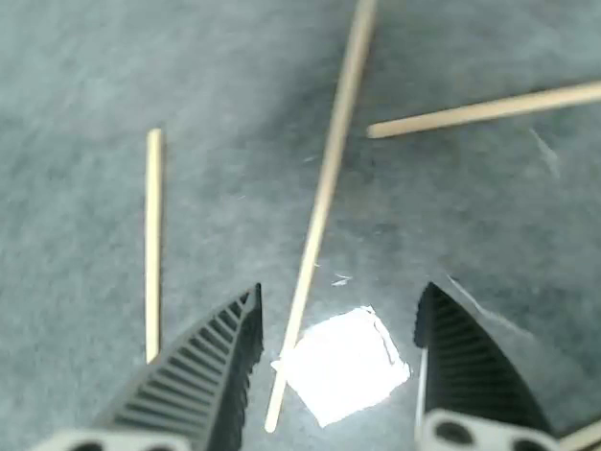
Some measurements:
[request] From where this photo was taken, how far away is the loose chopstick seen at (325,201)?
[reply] 18.8 centimetres
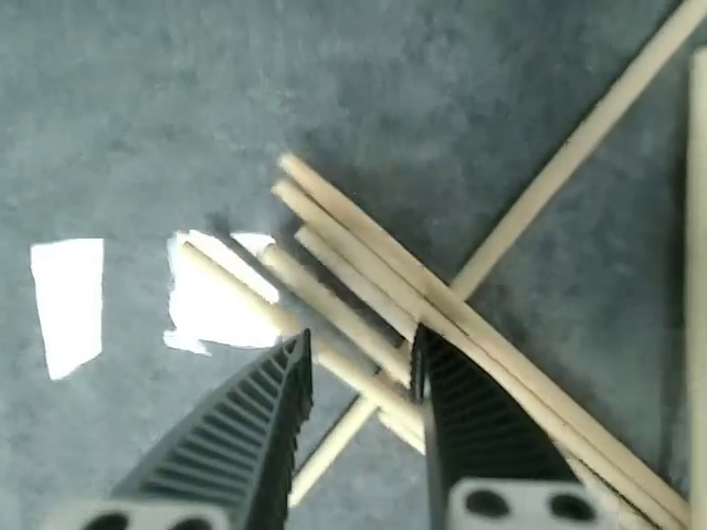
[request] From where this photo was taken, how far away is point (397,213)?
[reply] 12.1 centimetres
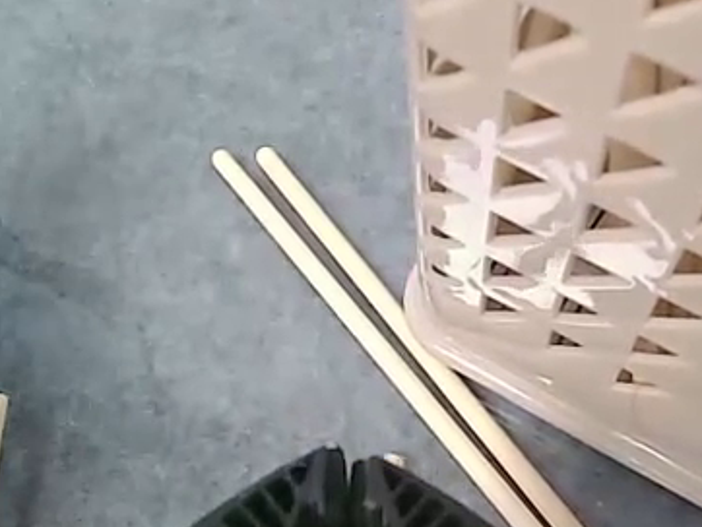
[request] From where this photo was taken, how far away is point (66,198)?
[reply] 25.3 centimetres
